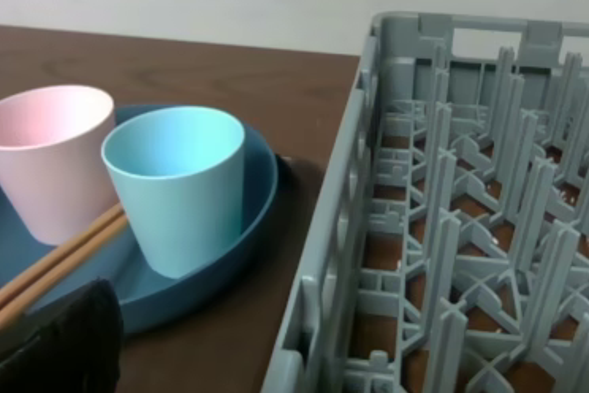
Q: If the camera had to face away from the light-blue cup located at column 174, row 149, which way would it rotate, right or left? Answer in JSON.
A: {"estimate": "right"}
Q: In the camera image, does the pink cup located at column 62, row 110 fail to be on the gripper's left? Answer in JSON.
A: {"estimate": "no"}
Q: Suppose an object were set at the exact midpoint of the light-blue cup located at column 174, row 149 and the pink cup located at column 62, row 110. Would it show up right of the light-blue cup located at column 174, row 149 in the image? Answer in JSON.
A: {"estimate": "no"}
